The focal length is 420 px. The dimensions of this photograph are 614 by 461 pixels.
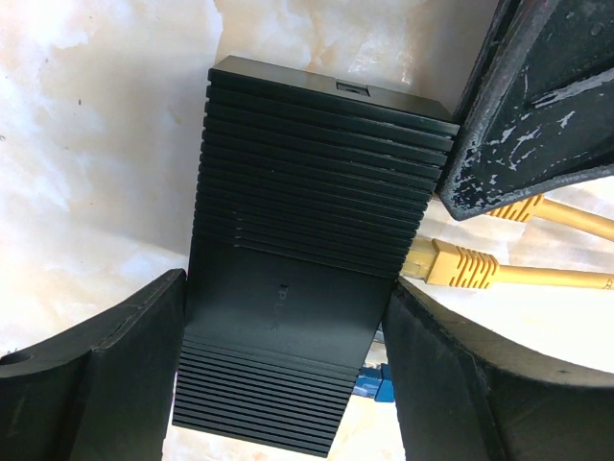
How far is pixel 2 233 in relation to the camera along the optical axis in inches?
6.09

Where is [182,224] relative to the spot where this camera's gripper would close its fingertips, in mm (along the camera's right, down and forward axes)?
(-38, -22, 5)

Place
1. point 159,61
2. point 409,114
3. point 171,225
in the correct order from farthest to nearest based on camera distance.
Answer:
point 171,225 → point 159,61 → point 409,114

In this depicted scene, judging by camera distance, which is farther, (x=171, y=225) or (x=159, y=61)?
(x=171, y=225)

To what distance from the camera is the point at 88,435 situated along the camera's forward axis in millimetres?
72

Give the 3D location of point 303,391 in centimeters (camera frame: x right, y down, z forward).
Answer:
(-0.1, 5.8, 15.0)

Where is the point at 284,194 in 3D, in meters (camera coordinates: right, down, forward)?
(-0.007, -0.010, 0.119)

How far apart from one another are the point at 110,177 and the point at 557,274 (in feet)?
0.541

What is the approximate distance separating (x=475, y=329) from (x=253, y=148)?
0.071 m

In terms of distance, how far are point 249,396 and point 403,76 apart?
12.3 cm

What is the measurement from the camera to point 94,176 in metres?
0.144

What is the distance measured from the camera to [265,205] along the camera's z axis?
0.121 metres

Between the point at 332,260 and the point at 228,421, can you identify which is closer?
the point at 332,260

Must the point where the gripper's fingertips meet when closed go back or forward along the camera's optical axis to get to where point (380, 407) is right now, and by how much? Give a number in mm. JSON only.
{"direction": "forward", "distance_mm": 50}

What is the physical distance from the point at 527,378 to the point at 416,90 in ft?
0.318

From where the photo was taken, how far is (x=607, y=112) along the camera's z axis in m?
0.098

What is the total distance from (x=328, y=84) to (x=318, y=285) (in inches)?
2.38

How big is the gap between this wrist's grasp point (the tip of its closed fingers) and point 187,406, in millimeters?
60

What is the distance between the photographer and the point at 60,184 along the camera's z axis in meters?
0.146

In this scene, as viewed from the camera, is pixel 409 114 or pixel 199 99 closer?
pixel 409 114

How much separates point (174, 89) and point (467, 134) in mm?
90

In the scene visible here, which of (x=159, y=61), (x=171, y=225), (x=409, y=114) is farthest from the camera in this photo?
(x=171, y=225)

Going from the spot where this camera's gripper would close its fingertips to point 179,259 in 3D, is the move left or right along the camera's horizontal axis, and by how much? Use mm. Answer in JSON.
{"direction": "left", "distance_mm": 41}

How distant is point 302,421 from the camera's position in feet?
0.515

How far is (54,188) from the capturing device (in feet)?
0.480

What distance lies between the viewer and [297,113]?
0.108m

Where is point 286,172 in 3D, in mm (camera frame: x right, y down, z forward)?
(-6, -16, 116)
